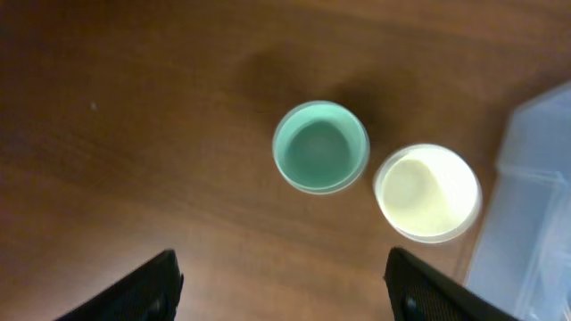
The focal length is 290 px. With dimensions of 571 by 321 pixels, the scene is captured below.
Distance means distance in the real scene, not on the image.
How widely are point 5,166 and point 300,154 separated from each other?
397mm

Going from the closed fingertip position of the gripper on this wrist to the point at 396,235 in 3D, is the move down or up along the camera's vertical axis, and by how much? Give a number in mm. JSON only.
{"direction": "down", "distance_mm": 49}

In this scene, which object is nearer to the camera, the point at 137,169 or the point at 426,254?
the point at 426,254

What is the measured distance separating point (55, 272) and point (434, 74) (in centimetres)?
52.6

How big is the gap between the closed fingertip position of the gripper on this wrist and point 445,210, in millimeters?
217

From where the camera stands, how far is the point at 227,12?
35.1cm

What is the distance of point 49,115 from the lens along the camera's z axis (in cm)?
37.9

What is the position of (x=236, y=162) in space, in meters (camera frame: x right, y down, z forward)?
(-0.059, 0.002, 0.346)

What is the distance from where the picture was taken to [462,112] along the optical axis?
31.4cm

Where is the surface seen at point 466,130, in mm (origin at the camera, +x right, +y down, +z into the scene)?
(195, -33, 313)

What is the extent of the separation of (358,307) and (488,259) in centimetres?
14.9

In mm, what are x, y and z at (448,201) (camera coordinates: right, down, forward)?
(146, 37, 260)

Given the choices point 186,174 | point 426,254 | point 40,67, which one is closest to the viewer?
point 426,254

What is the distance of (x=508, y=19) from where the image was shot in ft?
1.014

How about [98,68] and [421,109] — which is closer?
[421,109]

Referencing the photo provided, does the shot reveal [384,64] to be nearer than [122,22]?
Yes

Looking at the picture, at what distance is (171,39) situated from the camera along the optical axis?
0.360m

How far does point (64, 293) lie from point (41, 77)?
0.287 m

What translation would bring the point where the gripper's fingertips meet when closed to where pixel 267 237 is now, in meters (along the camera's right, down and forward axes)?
(-0.022, 0.056, 0.244)

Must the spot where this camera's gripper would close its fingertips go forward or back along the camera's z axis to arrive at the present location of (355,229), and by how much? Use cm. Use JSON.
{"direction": "forward", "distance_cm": 23.1}

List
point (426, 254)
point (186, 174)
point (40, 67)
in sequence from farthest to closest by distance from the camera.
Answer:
point (40, 67) → point (186, 174) → point (426, 254)

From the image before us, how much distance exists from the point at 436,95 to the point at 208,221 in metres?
0.299

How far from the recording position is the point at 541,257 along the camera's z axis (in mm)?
300

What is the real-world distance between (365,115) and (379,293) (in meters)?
0.200

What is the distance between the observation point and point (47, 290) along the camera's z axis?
1.225 ft

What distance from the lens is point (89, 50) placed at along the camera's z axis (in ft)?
1.228

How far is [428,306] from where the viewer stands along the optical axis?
7.1 cm
